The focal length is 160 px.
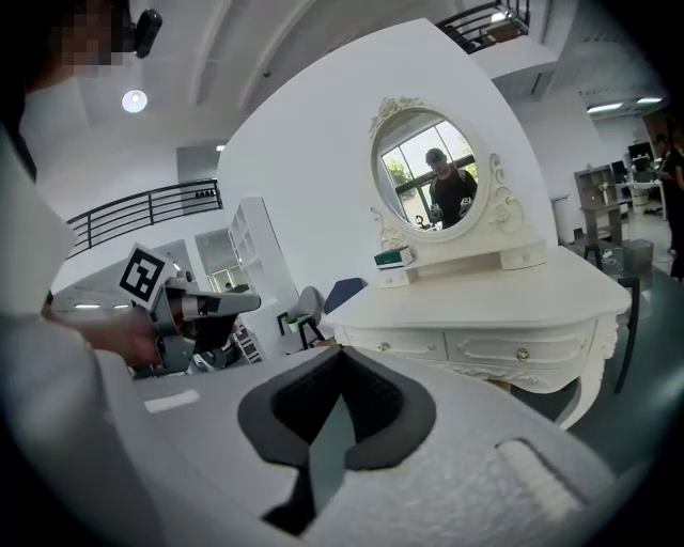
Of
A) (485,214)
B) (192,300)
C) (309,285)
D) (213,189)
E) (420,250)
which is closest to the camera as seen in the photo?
(192,300)

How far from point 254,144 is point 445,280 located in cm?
214.0

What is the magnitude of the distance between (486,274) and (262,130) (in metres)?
2.083

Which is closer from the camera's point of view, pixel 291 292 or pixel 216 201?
pixel 291 292

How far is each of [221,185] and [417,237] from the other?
12.569 ft

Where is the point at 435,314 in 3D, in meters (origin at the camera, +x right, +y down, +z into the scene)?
(0.259, 0.126, 0.402)

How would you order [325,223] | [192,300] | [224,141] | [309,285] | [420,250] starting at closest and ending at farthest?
1. [192,300]
2. [420,250]
3. [325,223]
4. [309,285]
5. [224,141]

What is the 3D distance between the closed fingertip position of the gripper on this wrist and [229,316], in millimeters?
174

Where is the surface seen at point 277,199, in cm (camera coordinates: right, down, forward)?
(-61.0, -66.2, 140.2)

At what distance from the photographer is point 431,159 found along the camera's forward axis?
1.830 ft

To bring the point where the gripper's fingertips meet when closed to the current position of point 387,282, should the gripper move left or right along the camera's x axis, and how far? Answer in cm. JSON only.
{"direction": "right", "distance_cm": 22.4}

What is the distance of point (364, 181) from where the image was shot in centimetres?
76.2

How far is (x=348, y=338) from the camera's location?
0.620 metres

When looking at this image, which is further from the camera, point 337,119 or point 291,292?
point 291,292

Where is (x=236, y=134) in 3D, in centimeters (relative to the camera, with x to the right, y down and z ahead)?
(-151.1, -194.5, 166.9)

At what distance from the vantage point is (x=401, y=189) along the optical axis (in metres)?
0.690

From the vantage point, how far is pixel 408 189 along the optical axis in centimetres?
67.0

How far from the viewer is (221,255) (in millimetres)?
3455

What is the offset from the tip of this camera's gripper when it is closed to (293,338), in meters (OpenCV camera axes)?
(-0.423, 0.561, 1.232)

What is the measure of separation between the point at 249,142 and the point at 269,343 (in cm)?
226.3

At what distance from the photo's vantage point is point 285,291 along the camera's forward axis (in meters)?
1.623

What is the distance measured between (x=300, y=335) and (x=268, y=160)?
159.9 centimetres

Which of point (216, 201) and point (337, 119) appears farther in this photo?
point (216, 201)

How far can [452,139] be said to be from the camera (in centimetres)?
46.3

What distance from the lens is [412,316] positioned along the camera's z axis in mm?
444

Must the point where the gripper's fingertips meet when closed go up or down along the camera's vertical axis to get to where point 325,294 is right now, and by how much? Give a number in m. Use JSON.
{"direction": "down", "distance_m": 0.162}

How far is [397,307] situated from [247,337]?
6.801 feet
